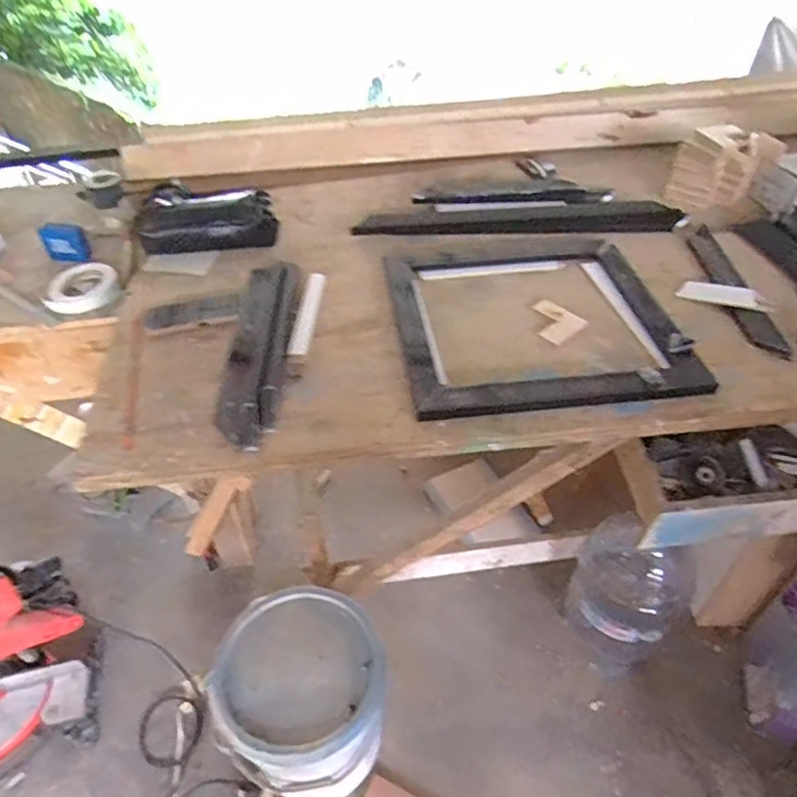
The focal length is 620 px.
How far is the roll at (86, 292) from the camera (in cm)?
113.7
